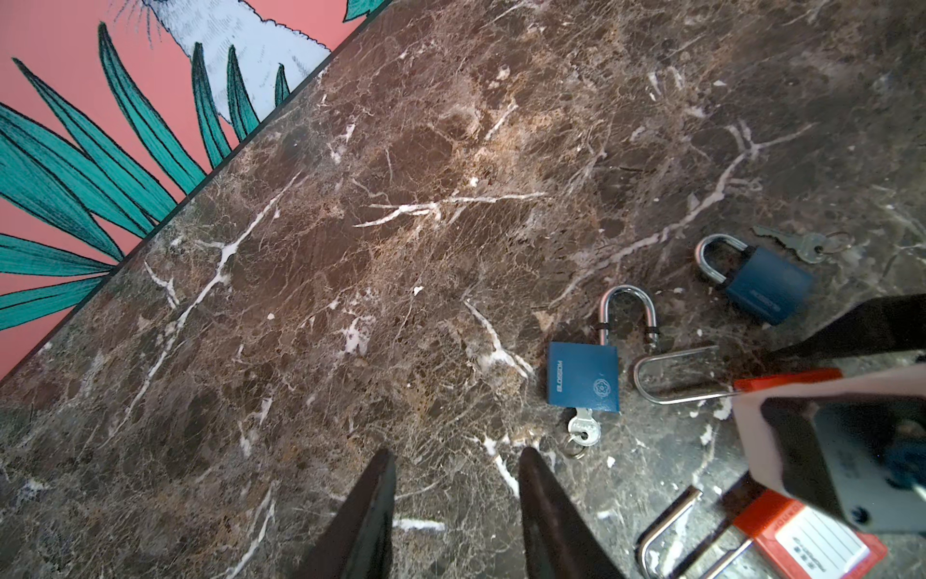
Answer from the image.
To point right at the small key located at (808, 244), I need to shift twenty-four centimetres to the right and one centimetre up.
Looking down the gripper's axis, the fingertips are behind the blue padlock located at (769, 286) by twelve centimetres.
I need to move sideways to line up with the blue padlock located at (769, 286), and the move is twenty centimetres to the right.
The gripper's remaining advance to be level with the small key located at (808, 244) is fourteen centimetres.
